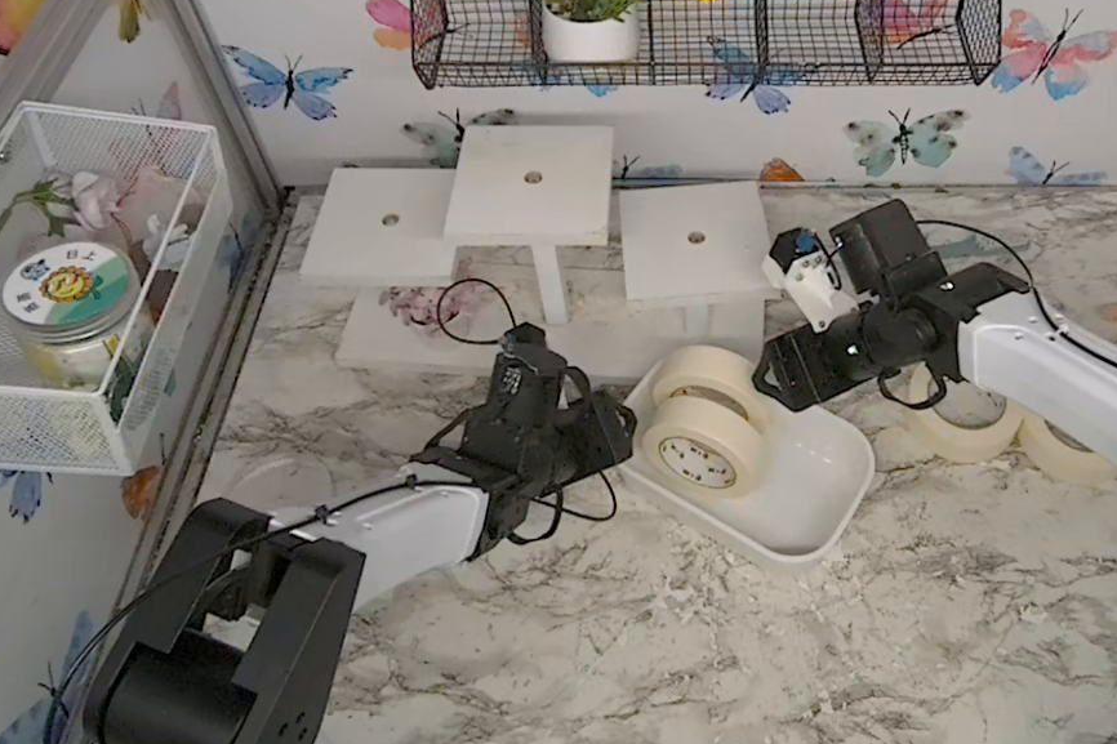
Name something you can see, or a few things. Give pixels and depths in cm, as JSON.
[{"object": "green lid jar", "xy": [67, 303], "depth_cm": 65.5}]
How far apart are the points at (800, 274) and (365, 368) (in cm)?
51.0
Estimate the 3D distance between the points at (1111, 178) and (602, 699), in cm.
90.1
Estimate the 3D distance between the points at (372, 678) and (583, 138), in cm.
53.4
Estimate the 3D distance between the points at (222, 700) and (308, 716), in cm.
4.3
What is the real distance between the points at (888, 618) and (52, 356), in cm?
70.9
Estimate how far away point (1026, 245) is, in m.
1.18
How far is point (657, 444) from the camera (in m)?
0.93
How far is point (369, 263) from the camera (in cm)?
95.6
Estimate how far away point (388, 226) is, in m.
0.99
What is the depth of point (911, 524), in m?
0.95
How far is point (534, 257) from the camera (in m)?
1.00
